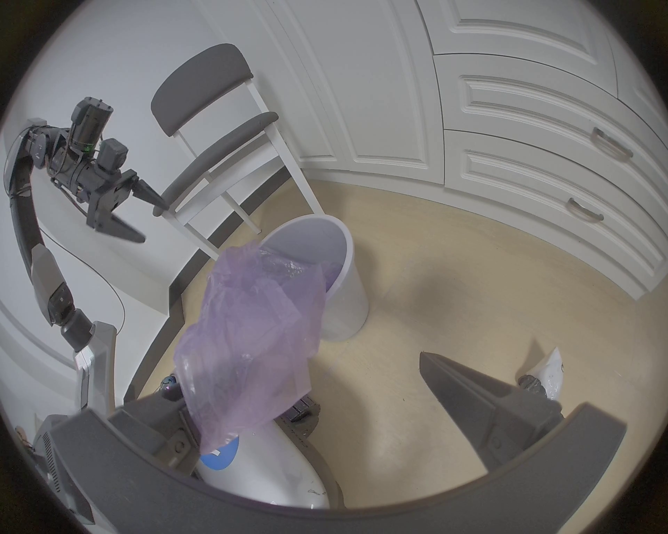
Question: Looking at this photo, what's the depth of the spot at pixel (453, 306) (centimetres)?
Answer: Approx. 37.3cm.

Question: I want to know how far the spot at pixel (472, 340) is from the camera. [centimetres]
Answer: Approx. 31.5cm.

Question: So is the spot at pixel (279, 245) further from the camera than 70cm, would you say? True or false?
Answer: False.

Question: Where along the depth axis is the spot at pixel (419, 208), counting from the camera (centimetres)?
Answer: Approx. 57.4cm.

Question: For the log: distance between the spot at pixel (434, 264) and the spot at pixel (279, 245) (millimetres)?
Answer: Approx. 400mm.

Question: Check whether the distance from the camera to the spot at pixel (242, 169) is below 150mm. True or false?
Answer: False.

